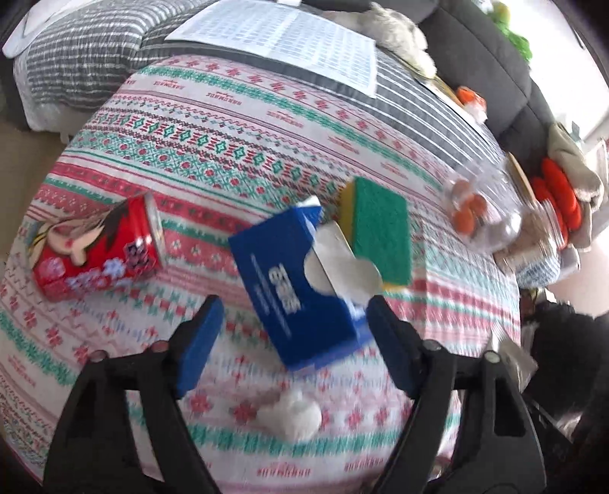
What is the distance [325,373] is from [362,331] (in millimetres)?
47

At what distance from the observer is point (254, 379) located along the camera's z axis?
5.01 inches

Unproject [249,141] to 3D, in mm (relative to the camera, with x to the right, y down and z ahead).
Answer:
(-42, -89, 196)

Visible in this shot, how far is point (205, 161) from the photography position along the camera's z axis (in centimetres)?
17.3

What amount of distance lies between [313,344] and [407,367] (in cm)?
6.4

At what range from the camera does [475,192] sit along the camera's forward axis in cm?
23.0

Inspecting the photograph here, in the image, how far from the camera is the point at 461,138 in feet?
1.02

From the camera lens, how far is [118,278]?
94mm

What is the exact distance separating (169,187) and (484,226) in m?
0.36

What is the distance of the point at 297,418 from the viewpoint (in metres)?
0.11

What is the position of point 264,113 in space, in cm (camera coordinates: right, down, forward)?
(-3.1, -13.0, 21.4)

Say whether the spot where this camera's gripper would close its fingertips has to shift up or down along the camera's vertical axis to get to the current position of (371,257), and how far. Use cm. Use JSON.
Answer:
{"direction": "up", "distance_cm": 2.2}

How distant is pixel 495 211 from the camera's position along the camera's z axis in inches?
8.76

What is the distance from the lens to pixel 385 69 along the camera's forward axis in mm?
271

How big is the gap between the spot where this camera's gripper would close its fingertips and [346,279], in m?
0.03

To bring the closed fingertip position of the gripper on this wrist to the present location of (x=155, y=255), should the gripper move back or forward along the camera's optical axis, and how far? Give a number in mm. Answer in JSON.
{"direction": "back", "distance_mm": 28}

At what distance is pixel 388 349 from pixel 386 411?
12.0cm

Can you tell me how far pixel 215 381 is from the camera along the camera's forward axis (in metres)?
0.12

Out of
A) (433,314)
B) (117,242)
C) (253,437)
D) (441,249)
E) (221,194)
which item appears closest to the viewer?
(117,242)

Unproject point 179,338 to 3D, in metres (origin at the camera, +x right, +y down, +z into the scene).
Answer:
(-0.041, 0.035, 0.070)

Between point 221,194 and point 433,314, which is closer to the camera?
point 221,194

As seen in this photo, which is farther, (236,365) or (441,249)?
(441,249)

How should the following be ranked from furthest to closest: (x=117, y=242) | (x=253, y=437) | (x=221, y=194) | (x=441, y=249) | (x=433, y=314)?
1. (x=441, y=249)
2. (x=433, y=314)
3. (x=221, y=194)
4. (x=253, y=437)
5. (x=117, y=242)

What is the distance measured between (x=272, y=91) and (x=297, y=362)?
0.26 meters

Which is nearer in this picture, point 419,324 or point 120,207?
point 120,207

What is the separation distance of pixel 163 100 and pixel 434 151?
0.38 m

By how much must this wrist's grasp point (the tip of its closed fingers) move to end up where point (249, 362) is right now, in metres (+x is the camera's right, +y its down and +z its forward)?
(-0.028, 0.043, 0.000)
